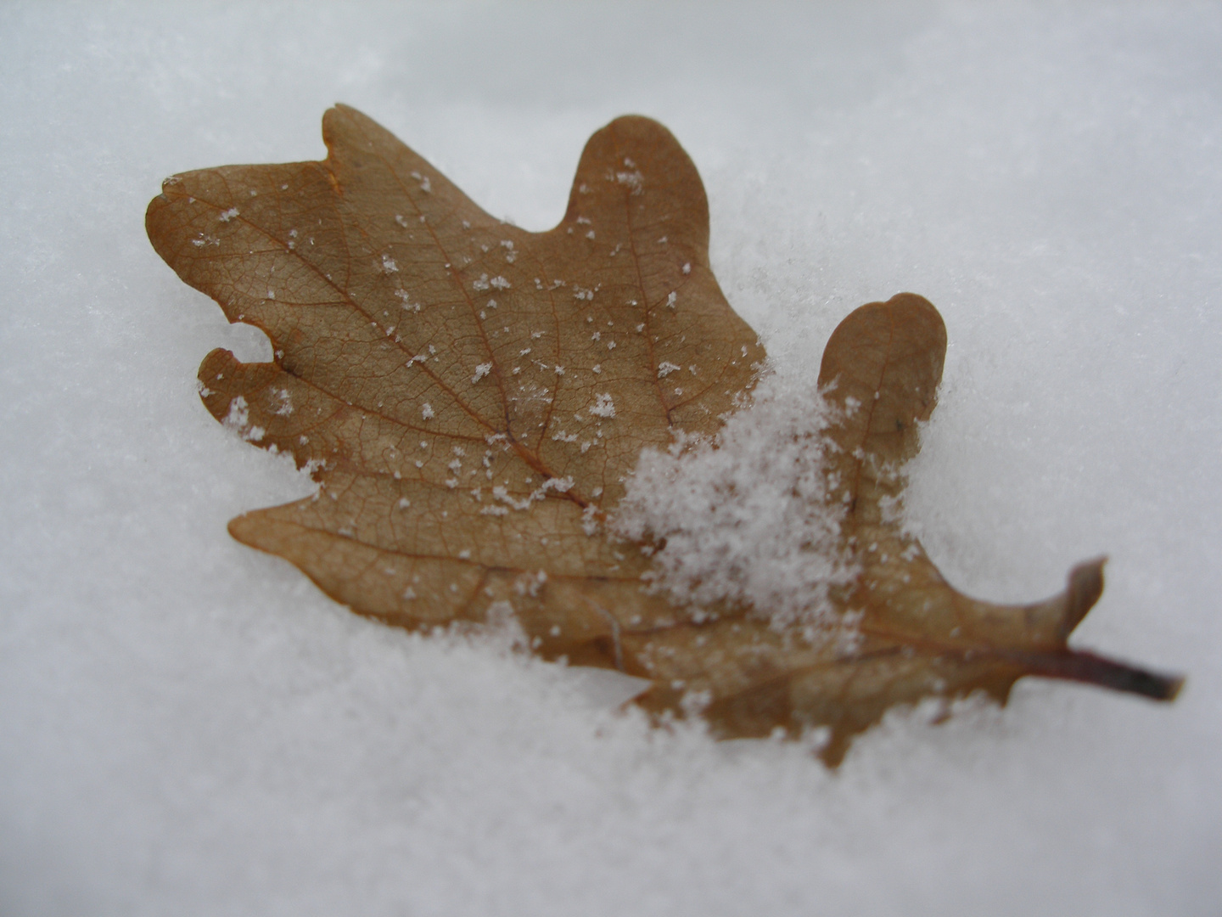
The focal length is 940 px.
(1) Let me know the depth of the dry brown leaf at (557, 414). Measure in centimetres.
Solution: 7.0 cm.
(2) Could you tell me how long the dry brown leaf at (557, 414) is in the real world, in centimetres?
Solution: It measures roughly 8.3 cm.
